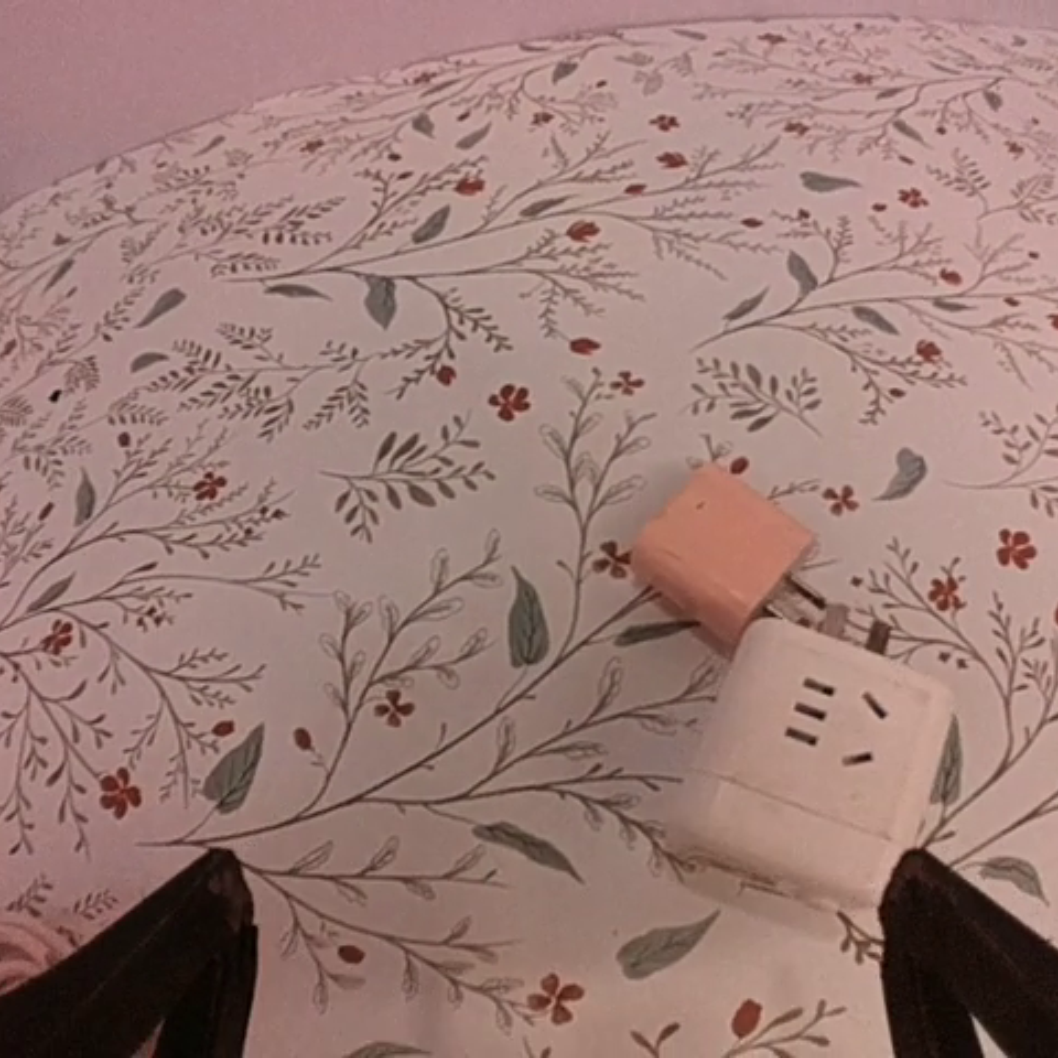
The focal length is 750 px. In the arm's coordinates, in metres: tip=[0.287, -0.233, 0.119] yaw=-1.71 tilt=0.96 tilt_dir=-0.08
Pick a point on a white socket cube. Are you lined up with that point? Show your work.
White socket cube: pixel (818, 761)
Where the gripper would land, going straight down: (601, 912)
Error right in the image ≈ 0.051 m
Error up in the image ≈ 0.030 m
Image right, in the arm's axes = (cos(yaw), sin(yaw)) = (cos(-1.71), sin(-1.71)) = (-0.139, -0.990)
Image up, in the arm's axes = (-sin(yaw), cos(yaw)) = (0.990, -0.139)
Move = error right × image right + error up × image up = 0.051 × (-0.139, -0.990) + 0.030 × (0.990, -0.139) = (0.023, -0.055) m
Goal = tip + move = (0.287, -0.233) + (0.023, -0.055) = (0.310, -0.288) m
Length of the move = √(0.023² + (-0.055)²) = 0.060 m
Lined up (within 0.02 m)? 0.060 ≥ 0.02, so no
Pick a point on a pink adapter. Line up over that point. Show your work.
Pink adapter: pixel (724, 552)
Where the gripper would land, going straight down: (601, 912)
Error right in the image ≈ 0.038 m
Error up in the image ≈ 0.100 m
Image right, in the arm's axes = (cos(yaw), sin(yaw)) = (cos(-1.71), sin(-1.71)) = (-0.139, -0.990)
Image up, in the arm's axes = (-sin(yaw), cos(yaw)) = (0.990, -0.139)
Move = error right × image right + error up × image up = 0.038 × (-0.139, -0.990) + 0.100 × (0.990, -0.139) = (0.094, -0.052) m
Goal = tip + move = (0.287, -0.233) + (0.094, -0.052) = (0.381, -0.285) m
Length of the move = √(0.094² + (-0.052)²) = 0.107 m
Already lined up (within 0.02 m)? 0.107 ≥ 0.02, so no
